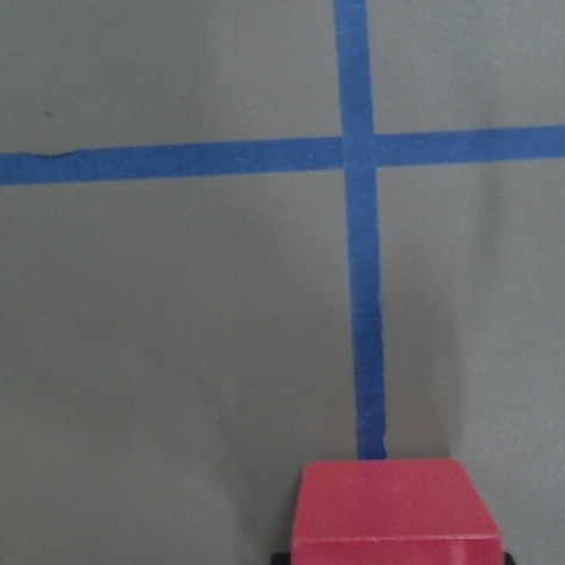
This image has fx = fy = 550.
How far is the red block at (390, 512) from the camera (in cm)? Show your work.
True size ≈ 5.0 cm
Edges: (297, 512), (487, 512)
Size in pixels = 487 - 297 = 190 px
Depth = focal length * true size / size in pixels = 550 * 5.0 / 190 = 14.5 cm
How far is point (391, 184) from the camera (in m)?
0.171
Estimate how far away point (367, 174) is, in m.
0.171
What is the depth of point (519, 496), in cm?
18.1
